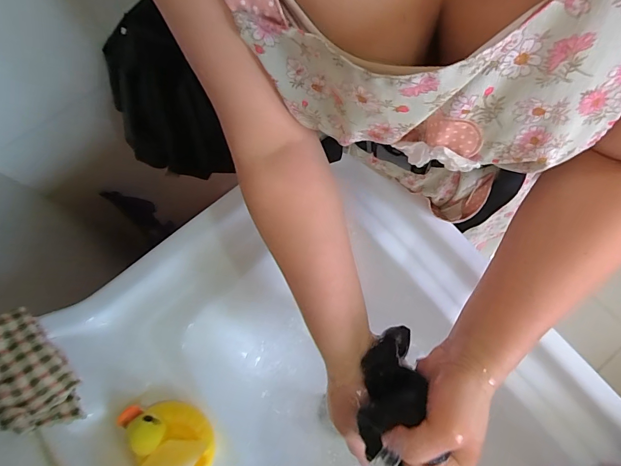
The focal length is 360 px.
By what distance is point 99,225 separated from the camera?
903 millimetres

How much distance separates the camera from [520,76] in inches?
7.70

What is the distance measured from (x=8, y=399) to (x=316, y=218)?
0.337 m

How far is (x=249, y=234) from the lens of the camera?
45.6 centimetres

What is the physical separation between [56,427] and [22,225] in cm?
47.0

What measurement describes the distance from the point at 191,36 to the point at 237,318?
0.369 metres

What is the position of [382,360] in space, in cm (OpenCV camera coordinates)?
(6.5, 11.4, 32.5)

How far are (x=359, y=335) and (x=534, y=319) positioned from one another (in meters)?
0.140

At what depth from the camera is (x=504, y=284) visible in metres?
0.286

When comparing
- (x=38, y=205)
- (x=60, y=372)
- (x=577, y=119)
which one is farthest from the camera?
(x=38, y=205)

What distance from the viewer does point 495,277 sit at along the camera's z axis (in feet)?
0.982

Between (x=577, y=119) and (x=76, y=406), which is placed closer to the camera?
(x=577, y=119)

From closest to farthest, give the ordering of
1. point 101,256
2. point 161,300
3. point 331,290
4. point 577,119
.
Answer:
point 577,119, point 331,290, point 161,300, point 101,256

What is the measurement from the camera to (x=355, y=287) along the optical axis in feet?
1.098

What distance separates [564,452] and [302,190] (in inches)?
16.38

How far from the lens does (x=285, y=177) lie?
308 mm

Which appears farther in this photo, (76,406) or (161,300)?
(161,300)

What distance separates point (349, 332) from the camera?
0.321m

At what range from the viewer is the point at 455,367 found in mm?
280

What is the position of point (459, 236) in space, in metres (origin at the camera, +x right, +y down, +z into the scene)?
(0.180, 0.004, 0.437)

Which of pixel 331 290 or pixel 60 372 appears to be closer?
pixel 331 290

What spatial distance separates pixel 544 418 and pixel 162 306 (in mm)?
480

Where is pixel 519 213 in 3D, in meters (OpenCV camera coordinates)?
(0.180, -0.017, 0.310)
